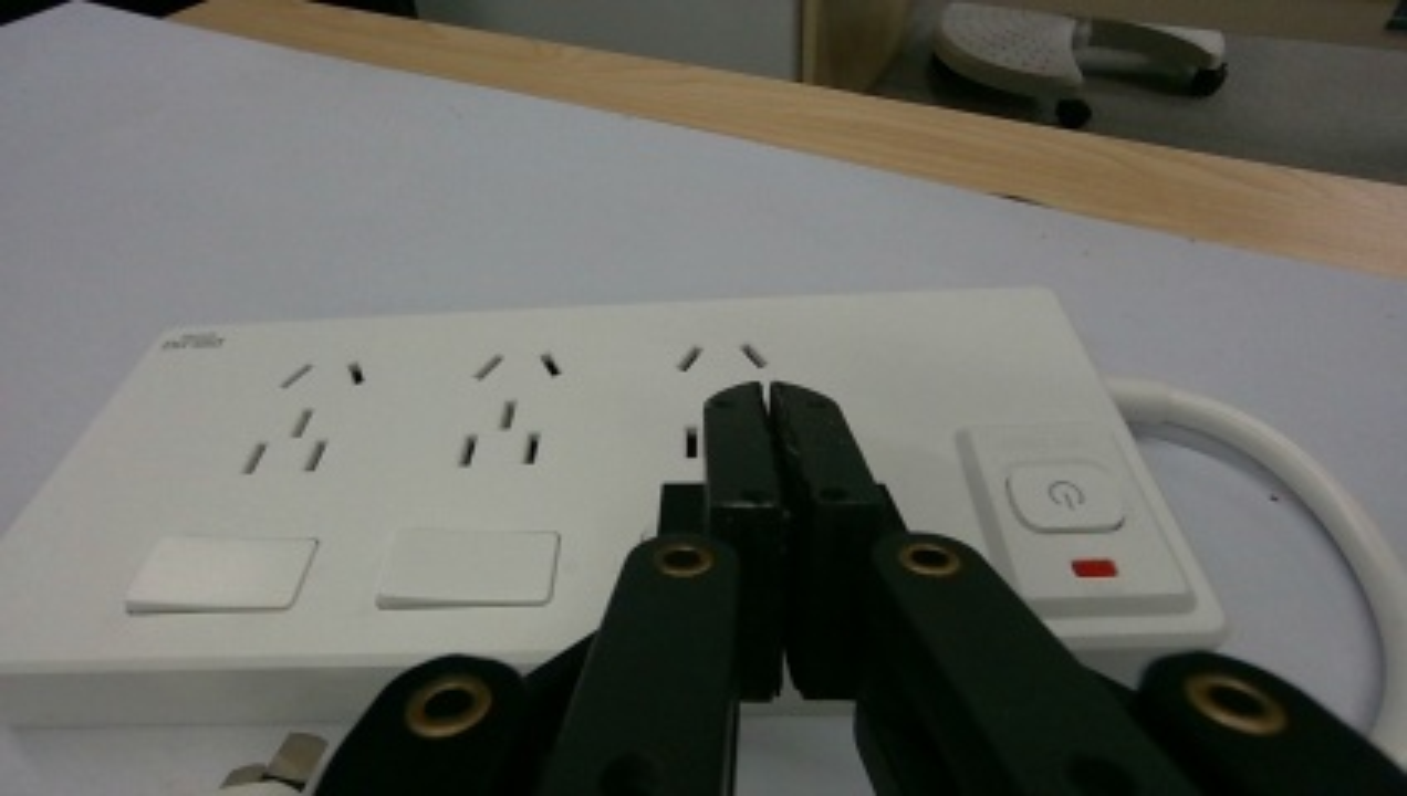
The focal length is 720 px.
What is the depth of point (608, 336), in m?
0.16
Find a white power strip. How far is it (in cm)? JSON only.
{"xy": [350, 499], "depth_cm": 13.5}
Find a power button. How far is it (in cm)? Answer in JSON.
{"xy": [1063, 492], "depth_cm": 12.4}
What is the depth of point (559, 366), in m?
0.16
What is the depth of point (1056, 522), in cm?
12.0
